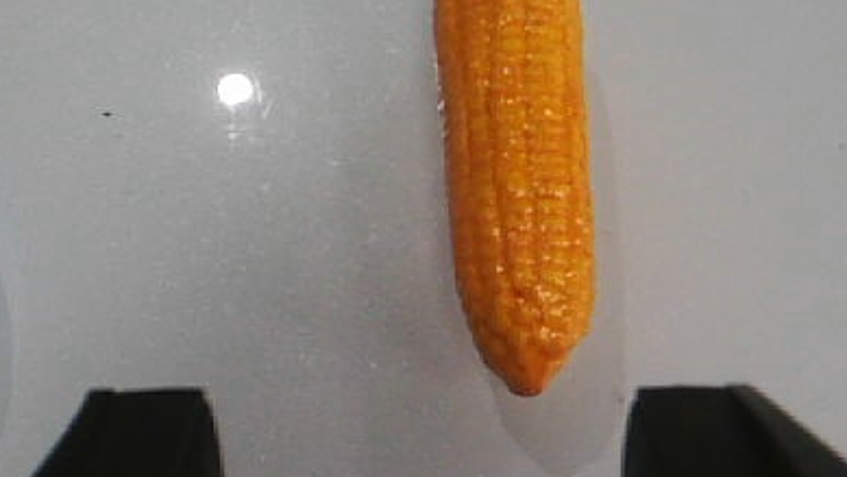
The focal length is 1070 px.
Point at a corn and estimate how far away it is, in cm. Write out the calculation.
Location: (506, 16)
Edges: (448, 171), (587, 160)
Apparent size = sqrt((587 - 448)^2 + (171 - 160)^2) = 139 px
Physical size: about 3.8 cm
Depth = focal length * physical size / apparent size = 1070 * 3.8 / 139 = 29.3 cm
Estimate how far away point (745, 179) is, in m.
0.33
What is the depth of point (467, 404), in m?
0.30
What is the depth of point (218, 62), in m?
0.36
